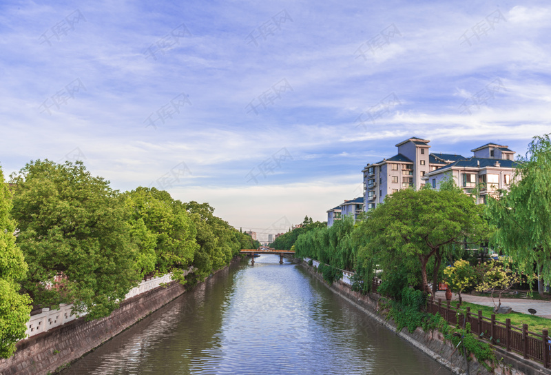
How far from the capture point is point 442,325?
79.7 ft

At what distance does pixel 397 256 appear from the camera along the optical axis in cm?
3109

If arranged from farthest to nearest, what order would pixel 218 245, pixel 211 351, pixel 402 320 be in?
pixel 218 245, pixel 402 320, pixel 211 351

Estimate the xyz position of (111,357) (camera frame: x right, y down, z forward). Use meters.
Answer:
(-9.00, 9.30, 23.73)

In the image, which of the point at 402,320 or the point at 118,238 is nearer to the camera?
the point at 118,238

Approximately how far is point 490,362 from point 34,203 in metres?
21.9

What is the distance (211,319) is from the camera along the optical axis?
36719mm

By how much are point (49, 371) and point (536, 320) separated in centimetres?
2550

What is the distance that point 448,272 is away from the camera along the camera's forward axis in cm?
2891

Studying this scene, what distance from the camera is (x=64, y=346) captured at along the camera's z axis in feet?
70.5

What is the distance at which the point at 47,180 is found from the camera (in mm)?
21578

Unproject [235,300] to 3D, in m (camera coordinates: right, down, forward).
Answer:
(-4.52, 12.70, 48.56)

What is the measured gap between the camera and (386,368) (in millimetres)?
22812

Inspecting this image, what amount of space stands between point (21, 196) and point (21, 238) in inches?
85.9

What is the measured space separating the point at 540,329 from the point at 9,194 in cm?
2436

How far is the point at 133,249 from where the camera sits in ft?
83.5

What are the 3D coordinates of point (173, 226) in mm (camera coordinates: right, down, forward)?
(-10321, 3927, 43719)

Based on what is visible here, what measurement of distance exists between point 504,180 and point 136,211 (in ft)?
170

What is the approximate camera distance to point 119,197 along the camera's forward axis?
26172 millimetres

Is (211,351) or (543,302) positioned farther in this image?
(543,302)

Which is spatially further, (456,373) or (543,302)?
(543,302)

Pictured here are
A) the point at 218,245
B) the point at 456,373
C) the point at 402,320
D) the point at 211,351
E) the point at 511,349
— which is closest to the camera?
the point at 511,349

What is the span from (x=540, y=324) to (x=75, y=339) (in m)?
24.8
